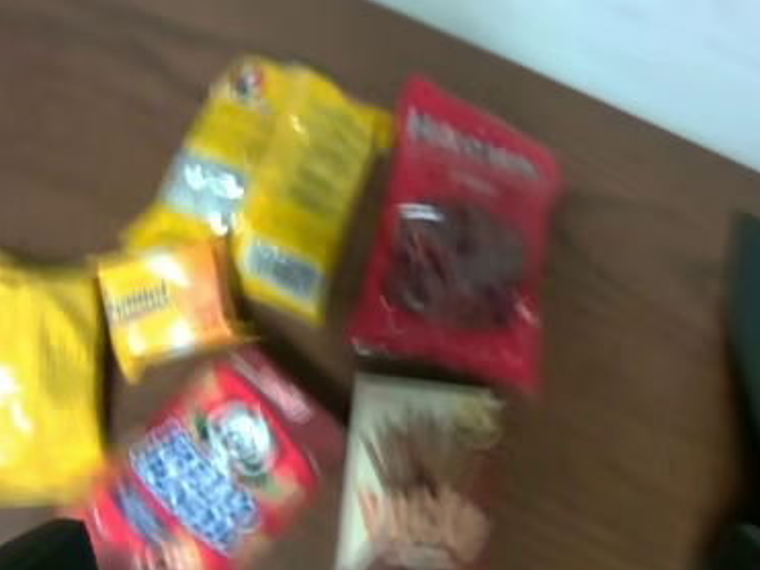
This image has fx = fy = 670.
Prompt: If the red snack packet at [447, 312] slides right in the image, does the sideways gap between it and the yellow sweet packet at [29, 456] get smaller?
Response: No.

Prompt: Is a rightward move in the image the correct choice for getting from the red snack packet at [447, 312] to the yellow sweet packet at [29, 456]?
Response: No.

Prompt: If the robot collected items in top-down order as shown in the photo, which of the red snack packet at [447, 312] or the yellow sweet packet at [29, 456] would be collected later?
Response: The yellow sweet packet.

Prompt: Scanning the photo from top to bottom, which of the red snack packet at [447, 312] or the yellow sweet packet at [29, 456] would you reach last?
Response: The yellow sweet packet.

